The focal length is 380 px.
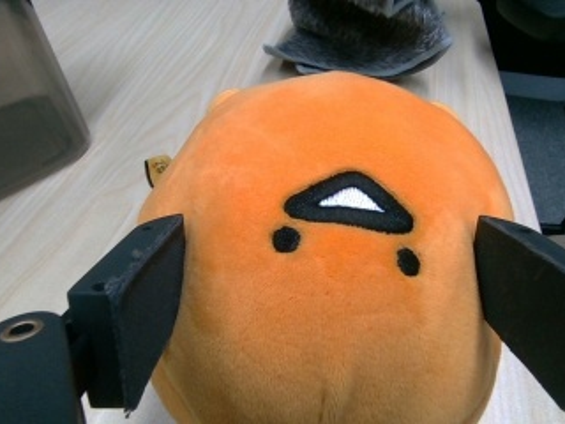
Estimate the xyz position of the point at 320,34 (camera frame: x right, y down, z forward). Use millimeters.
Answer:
(33, -152, 328)

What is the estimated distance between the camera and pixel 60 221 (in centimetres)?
23.3

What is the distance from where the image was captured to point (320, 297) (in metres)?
0.08

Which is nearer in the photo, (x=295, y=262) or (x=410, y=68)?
(x=295, y=262)

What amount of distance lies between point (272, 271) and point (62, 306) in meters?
0.16

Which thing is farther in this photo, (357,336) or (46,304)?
(46,304)

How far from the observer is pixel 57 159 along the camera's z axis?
261mm

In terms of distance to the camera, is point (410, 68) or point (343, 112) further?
point (410, 68)

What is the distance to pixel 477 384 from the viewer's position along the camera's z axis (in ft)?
0.27

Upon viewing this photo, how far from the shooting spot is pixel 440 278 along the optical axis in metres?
0.08

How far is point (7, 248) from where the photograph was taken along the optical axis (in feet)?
0.73

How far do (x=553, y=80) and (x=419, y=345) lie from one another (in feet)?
5.08

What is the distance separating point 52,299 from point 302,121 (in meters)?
0.17

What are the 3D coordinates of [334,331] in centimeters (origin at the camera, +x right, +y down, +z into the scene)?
(1.1, 2.4, 7.7)

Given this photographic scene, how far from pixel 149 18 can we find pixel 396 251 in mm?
453

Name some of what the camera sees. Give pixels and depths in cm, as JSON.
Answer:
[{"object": "orange plush", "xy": [327, 265], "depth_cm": 8.1}]

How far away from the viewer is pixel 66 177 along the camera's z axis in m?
0.26

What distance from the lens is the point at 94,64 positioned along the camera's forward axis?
37.0 centimetres
